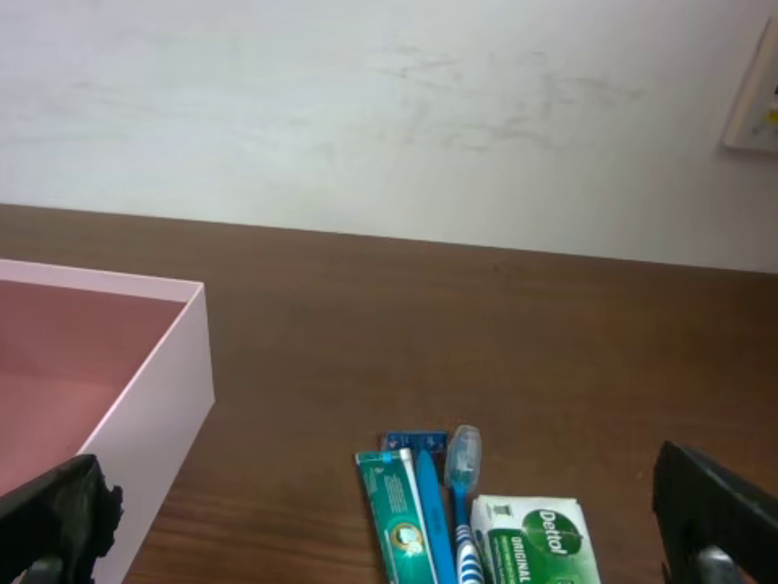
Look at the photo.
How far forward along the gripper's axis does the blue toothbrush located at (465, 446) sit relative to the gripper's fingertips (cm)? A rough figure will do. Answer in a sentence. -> The along-axis distance from the fingertips to the blue toothbrush located at (465, 446) works out to 17 cm.
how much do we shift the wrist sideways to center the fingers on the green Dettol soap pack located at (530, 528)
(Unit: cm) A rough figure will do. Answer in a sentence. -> Lining my fingers up with the green Dettol soap pack located at (530, 528) takes a sideways move of 8 cm to the right.
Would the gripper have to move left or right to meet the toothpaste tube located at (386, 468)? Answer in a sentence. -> To line up with the toothpaste tube located at (386, 468), the gripper must shift right.
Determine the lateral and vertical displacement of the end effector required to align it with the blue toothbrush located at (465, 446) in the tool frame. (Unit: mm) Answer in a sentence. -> The alignment correction needed for the blue toothbrush located at (465, 446) in the gripper frame is 62 mm to the right and 139 mm down.
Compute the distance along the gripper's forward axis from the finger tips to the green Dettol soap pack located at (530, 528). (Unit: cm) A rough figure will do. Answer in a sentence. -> The axial distance from the jaws to the green Dettol soap pack located at (530, 528) is 11 cm.
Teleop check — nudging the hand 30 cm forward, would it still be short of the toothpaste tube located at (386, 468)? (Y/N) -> N
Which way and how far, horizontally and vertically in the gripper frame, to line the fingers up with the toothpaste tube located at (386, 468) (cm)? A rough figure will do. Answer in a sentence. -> The alignment correction needed for the toothpaste tube located at (386, 468) in the end effector's frame is 2 cm to the right and 15 cm down.
